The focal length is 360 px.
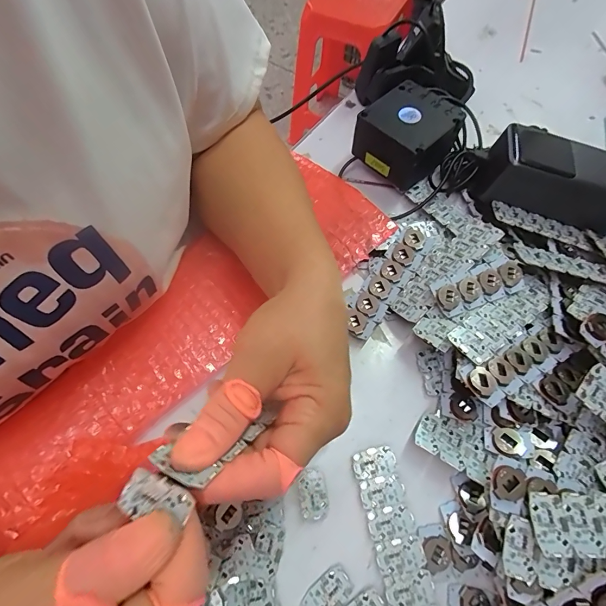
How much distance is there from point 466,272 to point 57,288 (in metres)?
0.274

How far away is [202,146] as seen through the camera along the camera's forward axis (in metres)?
0.279

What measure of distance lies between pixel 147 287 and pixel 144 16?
0.487 feet

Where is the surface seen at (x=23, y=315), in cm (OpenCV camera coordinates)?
(-14.4, 0.7, 18.6)

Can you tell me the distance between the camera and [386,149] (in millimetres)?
329

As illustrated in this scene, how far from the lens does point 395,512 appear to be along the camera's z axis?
237 millimetres

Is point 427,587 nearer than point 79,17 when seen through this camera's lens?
No

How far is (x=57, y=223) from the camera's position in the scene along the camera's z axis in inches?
7.12

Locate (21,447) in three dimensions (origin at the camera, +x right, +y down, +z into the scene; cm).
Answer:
(-18.4, 9.4, 23.7)

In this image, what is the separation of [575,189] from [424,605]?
32.4cm

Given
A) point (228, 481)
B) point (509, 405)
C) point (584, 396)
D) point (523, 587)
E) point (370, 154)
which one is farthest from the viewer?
point (370, 154)

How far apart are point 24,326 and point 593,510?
321mm

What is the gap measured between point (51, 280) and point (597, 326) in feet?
1.084

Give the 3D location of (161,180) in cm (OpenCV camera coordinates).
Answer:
(-9.0, -7.8, 23.1)

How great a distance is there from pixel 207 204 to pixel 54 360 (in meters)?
0.158

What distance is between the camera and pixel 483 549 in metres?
0.211

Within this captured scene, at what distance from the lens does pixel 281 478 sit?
0.511 feet

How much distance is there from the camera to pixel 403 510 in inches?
9.34

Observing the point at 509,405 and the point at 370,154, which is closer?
the point at 509,405

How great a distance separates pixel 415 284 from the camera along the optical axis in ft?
0.973

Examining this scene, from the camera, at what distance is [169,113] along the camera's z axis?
22.0 cm

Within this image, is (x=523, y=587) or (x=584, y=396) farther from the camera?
(x=584, y=396)

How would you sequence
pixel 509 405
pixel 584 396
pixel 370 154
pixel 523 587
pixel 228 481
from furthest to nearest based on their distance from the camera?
pixel 370 154 > pixel 509 405 > pixel 584 396 > pixel 523 587 > pixel 228 481
